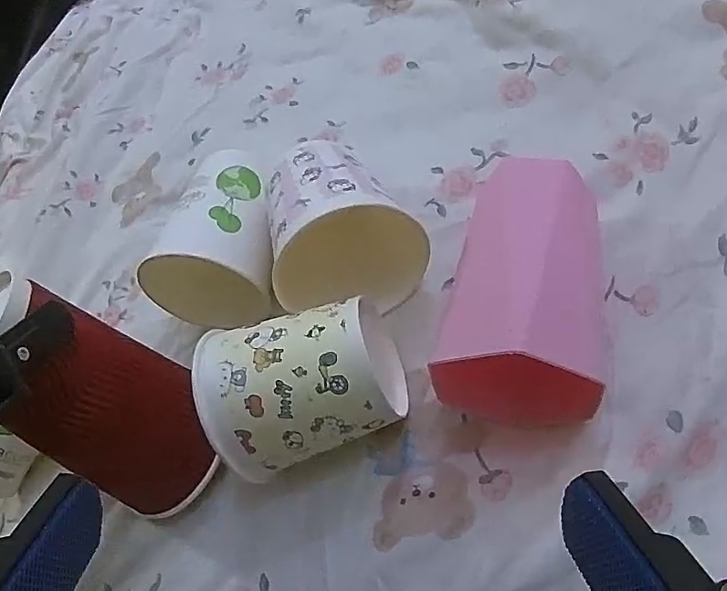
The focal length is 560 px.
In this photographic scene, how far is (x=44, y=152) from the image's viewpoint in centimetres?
50.8

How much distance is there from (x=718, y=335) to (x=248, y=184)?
0.765 feet

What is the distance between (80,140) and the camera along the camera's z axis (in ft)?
1.57

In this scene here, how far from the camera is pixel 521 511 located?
197 mm

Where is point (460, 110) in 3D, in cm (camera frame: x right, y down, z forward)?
(5.5, -10.5, 30.2)

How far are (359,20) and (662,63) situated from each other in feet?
0.74

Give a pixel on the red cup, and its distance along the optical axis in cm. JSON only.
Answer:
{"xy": [108, 415], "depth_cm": 22.1}

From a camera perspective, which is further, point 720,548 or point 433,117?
point 433,117

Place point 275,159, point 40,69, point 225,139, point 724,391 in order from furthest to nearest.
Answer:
point 40,69
point 225,139
point 275,159
point 724,391

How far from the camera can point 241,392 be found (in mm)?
210

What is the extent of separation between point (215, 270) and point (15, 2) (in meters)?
0.86

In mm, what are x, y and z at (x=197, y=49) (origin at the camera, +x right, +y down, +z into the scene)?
(-148, -225, 462)

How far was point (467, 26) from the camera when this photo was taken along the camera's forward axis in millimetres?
326

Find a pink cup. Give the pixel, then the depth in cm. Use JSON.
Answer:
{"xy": [523, 296], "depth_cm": 18.1}

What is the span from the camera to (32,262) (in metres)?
0.42

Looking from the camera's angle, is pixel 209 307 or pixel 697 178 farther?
pixel 209 307

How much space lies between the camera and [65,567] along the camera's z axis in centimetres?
8.6

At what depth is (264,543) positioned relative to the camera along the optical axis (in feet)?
0.79

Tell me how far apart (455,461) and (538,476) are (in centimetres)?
3.5
